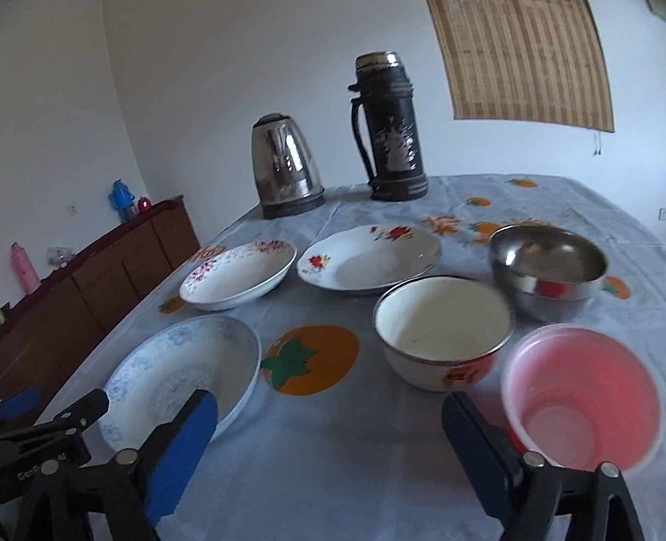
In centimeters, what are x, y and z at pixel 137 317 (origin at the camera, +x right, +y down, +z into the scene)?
(-31.5, 6.7, 41.7)

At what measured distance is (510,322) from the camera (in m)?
0.186

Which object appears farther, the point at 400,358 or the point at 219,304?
the point at 219,304

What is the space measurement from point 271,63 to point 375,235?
6.185 ft

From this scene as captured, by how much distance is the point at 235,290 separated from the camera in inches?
16.66

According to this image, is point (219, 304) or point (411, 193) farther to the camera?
point (411, 193)

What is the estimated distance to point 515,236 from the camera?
28.6cm

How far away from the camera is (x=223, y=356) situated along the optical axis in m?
0.277

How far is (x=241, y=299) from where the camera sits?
34.7 cm

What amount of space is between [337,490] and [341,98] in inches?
78.18

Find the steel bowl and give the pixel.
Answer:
[547,269]

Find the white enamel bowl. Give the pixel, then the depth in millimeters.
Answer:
[442,332], 259 millimeters

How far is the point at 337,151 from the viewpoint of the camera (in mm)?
1898

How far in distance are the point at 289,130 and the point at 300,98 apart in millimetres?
1388

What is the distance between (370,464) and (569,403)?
0.495 ft

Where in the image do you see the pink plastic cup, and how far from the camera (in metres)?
(579, 399), 0.150 metres

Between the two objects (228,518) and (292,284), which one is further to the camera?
(292,284)

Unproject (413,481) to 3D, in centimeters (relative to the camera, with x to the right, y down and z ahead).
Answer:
(5.0, 12.4, 14.7)

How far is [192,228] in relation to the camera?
2.489 m

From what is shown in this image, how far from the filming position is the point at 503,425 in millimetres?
163
